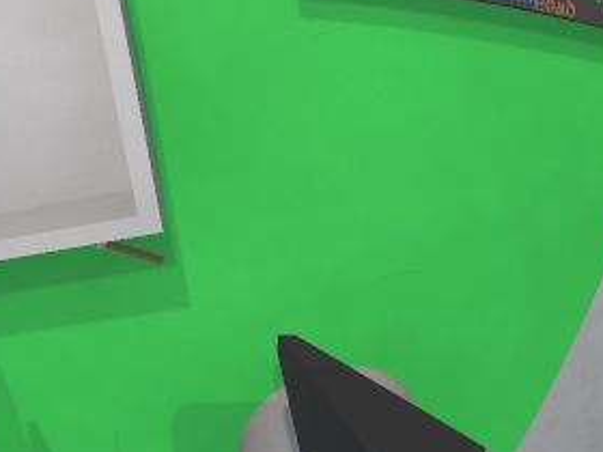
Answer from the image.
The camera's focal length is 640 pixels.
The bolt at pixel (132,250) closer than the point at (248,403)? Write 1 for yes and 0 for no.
1
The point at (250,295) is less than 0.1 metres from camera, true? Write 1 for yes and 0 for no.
0
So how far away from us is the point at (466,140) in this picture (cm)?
19.7 centimetres
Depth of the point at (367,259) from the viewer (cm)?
20.3 centimetres
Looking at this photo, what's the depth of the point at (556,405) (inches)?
49.6 inches
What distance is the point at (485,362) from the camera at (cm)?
22.9 centimetres
